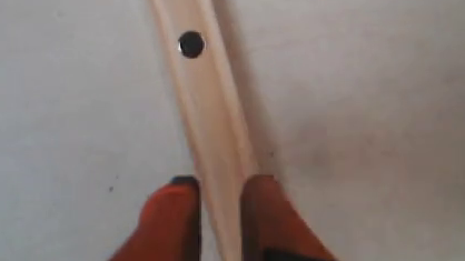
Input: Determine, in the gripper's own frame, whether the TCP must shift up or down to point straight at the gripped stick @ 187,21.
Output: up
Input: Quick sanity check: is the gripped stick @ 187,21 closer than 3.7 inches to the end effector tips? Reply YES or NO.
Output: YES
